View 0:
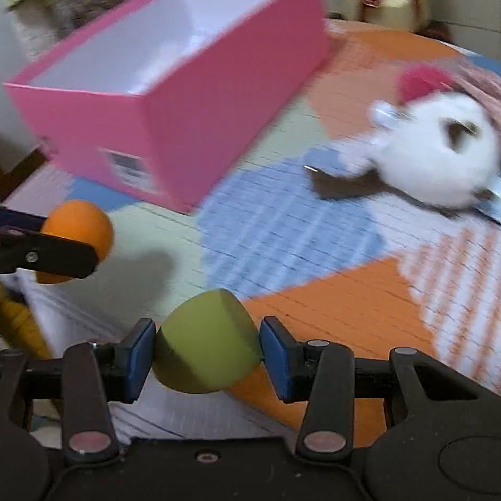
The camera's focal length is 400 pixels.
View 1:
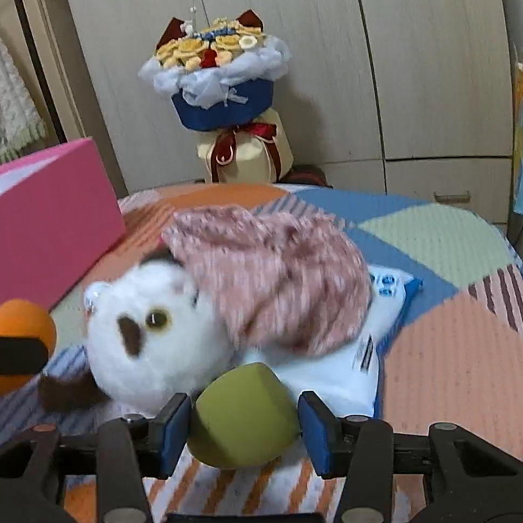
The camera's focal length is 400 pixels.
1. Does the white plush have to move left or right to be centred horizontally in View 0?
Left
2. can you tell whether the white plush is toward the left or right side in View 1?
Left
